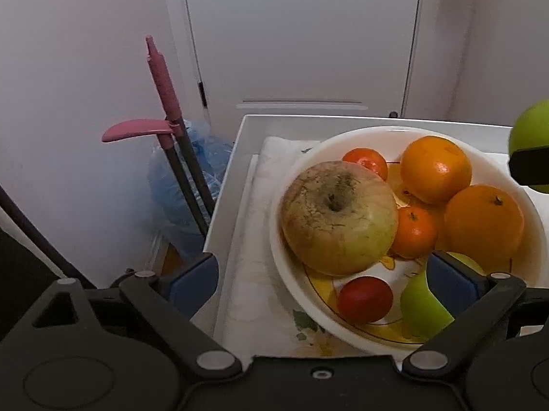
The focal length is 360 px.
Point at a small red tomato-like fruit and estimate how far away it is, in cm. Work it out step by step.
Position in the image: (366, 296)
Edge pixels: (337, 300), (393, 300)
Size in pixels = 393 - 337 = 56 px
Real size ≈ 3.2 cm
Distance from the camera = focal length × real size / size in pixels = 360 × 3.2 / 56 = 20.6 cm
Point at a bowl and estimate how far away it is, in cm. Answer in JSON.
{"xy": [369, 335], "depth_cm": 19.4}
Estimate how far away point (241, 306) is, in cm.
21.4
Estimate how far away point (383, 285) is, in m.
0.206
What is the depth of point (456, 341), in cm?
6.5
